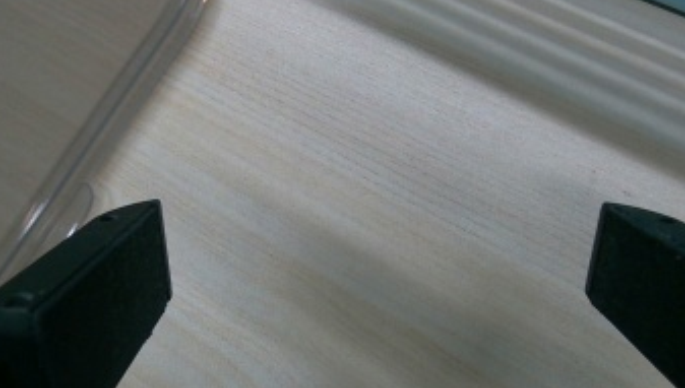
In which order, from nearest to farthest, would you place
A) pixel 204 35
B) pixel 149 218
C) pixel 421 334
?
pixel 149 218 < pixel 421 334 < pixel 204 35

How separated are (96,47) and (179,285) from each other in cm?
9.2

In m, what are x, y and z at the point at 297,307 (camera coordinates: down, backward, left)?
(0.033, -0.130, 0.013)

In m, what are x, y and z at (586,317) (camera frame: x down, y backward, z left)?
(0.033, -0.119, -0.066)

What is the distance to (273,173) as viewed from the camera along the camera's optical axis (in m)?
0.14

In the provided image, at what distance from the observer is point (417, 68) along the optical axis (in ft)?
0.46

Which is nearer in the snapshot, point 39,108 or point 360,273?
point 360,273

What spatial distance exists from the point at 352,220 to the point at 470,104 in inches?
1.99

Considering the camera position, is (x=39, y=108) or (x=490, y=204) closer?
(x=490, y=204)

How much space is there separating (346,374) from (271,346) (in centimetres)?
2.3

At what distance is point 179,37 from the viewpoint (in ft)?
0.50

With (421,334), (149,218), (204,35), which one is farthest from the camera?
(204,35)

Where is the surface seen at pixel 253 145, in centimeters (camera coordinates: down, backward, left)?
(-1.6, -14.2, 2.9)

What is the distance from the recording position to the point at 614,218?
8.4 cm

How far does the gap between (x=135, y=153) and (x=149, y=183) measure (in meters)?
0.01

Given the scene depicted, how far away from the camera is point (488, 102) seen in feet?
0.44

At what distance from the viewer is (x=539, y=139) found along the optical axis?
0.13m

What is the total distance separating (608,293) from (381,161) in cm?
7.0

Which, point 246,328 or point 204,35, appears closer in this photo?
point 246,328

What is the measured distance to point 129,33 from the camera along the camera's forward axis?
156 mm

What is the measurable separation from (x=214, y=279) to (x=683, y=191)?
137 millimetres

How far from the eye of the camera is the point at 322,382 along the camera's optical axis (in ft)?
0.41

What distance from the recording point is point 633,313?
0.08 m
